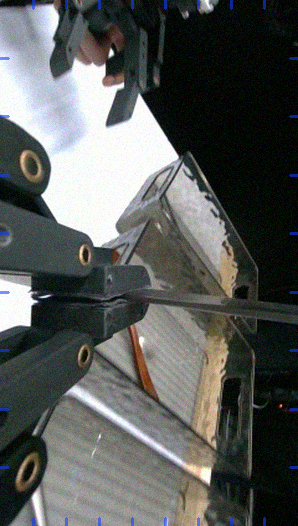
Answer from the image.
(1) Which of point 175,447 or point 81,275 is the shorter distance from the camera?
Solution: Point 81,275
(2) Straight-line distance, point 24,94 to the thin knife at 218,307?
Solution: 33.4cm
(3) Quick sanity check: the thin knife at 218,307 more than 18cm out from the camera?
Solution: No
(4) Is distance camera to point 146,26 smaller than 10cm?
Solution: No
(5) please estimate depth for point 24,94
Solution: 29.6cm
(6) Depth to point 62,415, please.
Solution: 21.5cm
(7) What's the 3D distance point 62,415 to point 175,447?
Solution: 14.2cm
